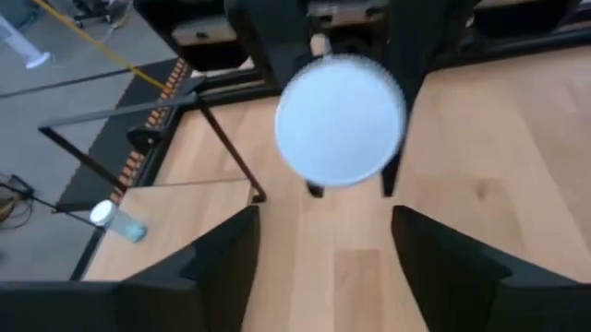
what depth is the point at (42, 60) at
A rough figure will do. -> Its depth is about 132in.
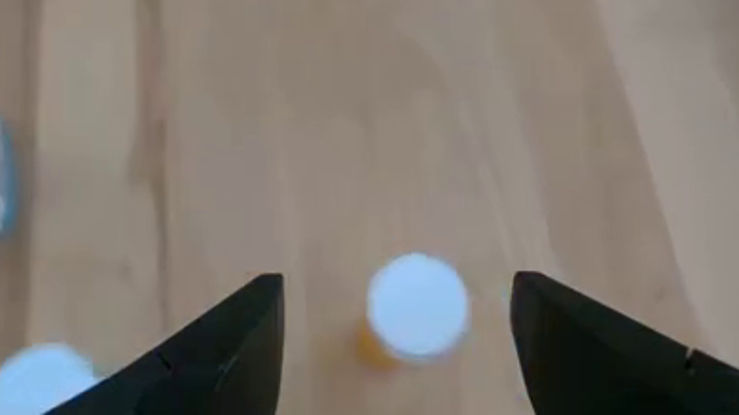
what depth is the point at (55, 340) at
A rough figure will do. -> Its depth is about 8in.
